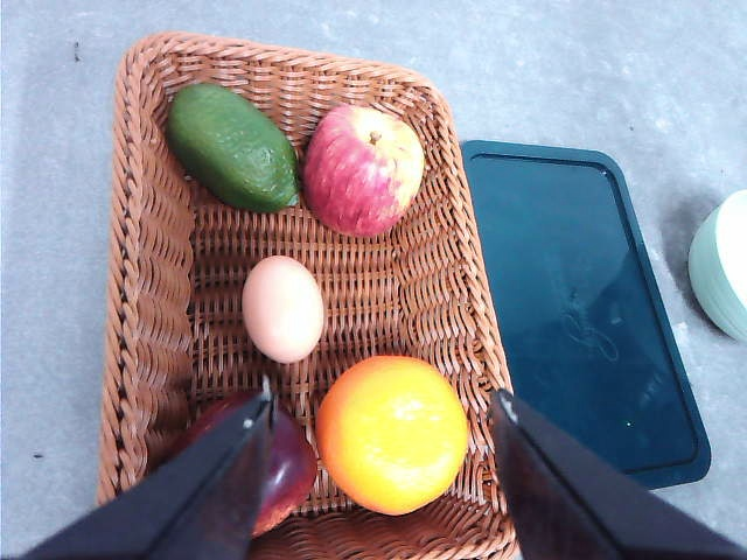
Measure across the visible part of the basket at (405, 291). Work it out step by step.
Real size ≈ 19.8 cm
Opposite edges: (107, 290), (491, 307)
Size in pixels = √((491 − 107)² + (307 − 290)²) = 384 px
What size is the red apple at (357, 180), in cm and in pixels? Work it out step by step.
Real size ≈ 7.4 cm
Opposite edges: (337, 229), (385, 114)
Size in pixels = √((385 − 337)² + (229 − 114)²) = 125 px
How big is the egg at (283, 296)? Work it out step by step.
Real size ≈ 5.8 cm
Opposite edges: (283, 257), (283, 363)
Size in pixels = 363 − 257 = 106 px
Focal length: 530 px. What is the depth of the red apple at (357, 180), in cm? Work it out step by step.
Depth = focal length × real size ÷ size in pixels = 530 × 7.4 ÷ 125 = 31.4 cm
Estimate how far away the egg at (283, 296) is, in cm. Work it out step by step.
Depth = focal length × real size ÷ size in pixels = 530 × 5.8 ÷ 106 = 29.0 cm
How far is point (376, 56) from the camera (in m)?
0.433
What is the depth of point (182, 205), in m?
0.312
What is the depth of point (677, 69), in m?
0.567
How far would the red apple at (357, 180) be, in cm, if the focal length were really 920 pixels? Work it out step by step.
Depth = focal length × real size ÷ size in pixels = 920 × 7.4 ÷ 125 = 54.5 cm
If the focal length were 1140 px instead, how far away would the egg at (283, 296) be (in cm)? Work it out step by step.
Depth = focal length × real size ÷ size in pixels = 1140 × 5.8 ÷ 106 = 62.4 cm
